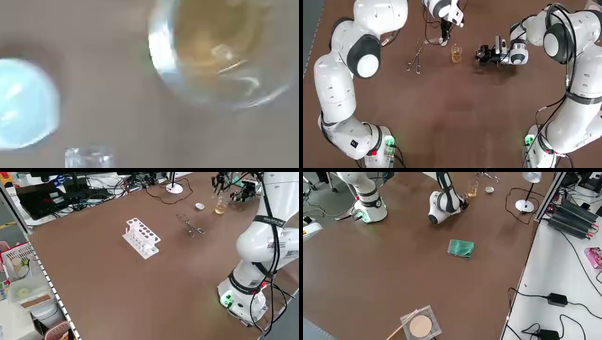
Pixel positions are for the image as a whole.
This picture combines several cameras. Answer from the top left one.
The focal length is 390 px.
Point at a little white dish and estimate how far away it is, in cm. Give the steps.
Position in the image: (8, 103)
Endpoints: (8, 58), (8, 149)
Apparent span = 149 − 58 = 91 px
Actual span ≈ 6.8 cm
Distance from the camera = focal length × actual span / apparent span = 390 × 6.8 / 91 = 29.1 cm
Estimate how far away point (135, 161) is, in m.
0.32
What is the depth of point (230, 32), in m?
0.26
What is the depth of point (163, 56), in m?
0.20
